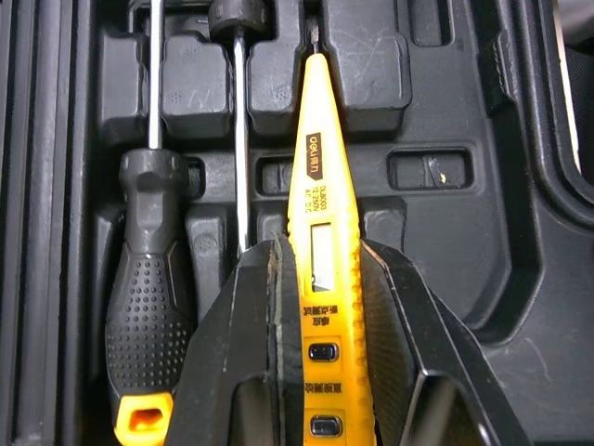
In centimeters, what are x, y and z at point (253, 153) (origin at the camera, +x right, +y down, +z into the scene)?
(-1.5, -2.4, 12.6)

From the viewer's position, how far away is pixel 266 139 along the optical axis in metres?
0.122

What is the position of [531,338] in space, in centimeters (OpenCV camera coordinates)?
(7.4, 3.7, 11.2)

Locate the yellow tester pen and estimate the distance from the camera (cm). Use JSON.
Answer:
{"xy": [314, 157], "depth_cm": 10.4}

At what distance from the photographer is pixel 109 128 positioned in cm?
11.5

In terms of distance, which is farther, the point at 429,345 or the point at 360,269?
the point at 360,269

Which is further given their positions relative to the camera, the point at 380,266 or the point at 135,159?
the point at 135,159

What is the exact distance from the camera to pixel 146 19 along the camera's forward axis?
13.0 cm

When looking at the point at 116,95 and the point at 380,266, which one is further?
the point at 116,95

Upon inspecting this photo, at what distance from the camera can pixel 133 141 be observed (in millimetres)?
119

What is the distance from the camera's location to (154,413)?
0.098 m

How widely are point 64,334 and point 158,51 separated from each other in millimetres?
91

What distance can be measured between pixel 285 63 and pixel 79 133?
0.067m

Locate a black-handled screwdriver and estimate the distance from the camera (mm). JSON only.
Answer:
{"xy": [144, 307], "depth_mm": 102}

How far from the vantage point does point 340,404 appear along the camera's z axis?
84 mm

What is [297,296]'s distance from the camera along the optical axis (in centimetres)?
7.2

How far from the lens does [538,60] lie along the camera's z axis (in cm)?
10.8

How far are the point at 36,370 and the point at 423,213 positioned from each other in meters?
0.127

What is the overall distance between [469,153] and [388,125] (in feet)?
0.106
